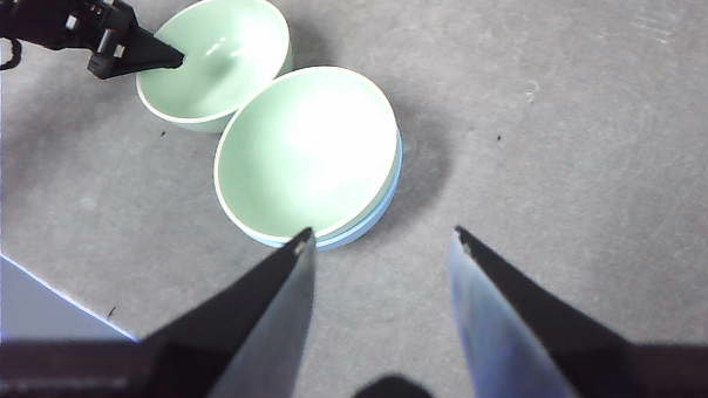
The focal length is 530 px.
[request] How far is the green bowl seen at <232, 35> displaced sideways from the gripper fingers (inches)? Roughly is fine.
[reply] left by 6 in
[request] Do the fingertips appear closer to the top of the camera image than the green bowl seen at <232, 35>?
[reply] no
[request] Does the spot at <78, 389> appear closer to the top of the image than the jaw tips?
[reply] no
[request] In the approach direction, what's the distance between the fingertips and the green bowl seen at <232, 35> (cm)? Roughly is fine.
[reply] about 39 cm
